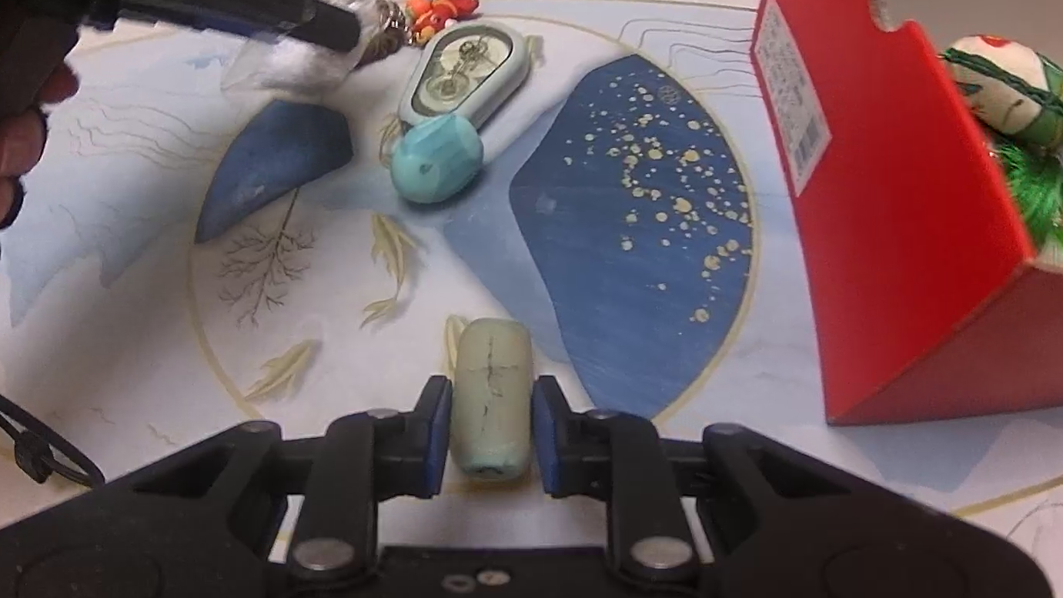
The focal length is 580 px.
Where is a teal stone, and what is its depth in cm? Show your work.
Location: (436, 158)
Opposite edges: (392, 182), (479, 138)
Size in pixels = √((479 − 392)² + (182 − 138)²) = 97 px
Physical size ≈ 3.9 cm
Depth = focal length × physical size ÷ size in pixels = 580 × 3.9 ÷ 97 = 23.3 cm
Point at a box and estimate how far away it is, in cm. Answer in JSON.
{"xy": [940, 315], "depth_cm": 11.4}
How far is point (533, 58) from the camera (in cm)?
28.7
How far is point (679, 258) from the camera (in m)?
0.217
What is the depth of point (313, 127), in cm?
27.0
